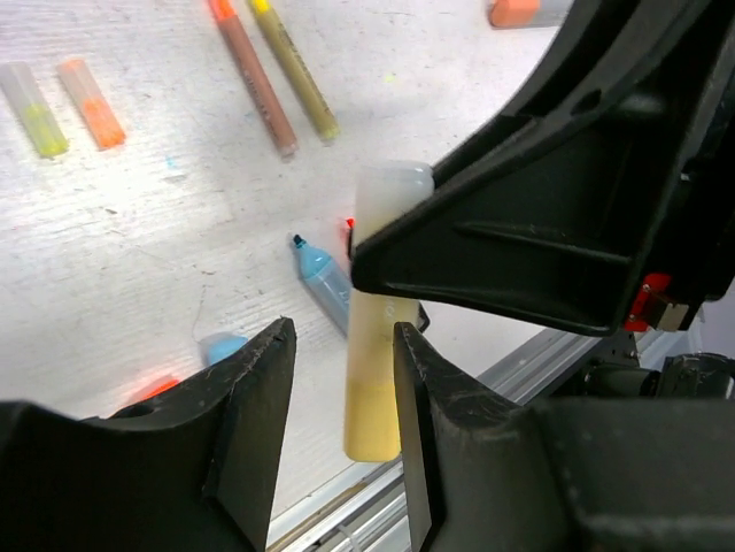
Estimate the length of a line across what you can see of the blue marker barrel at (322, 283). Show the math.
Real span: about 2.5 cm
Edge pixels: (311, 292), (342, 269)
Span in the image = sqrt((342 - 311)^2 + (292 - 269)^2) = 39 px
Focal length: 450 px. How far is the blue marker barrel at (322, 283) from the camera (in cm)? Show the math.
Depth = focal length * real span / span in the image = 450 * 2.5 / 39 = 28.8 cm
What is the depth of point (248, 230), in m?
0.266
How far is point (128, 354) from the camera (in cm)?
23.0
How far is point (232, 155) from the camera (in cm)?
26.1
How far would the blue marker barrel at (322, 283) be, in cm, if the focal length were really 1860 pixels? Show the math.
Depth = focal length * real span / span in the image = 1860 * 2.5 / 39 = 119.2 cm
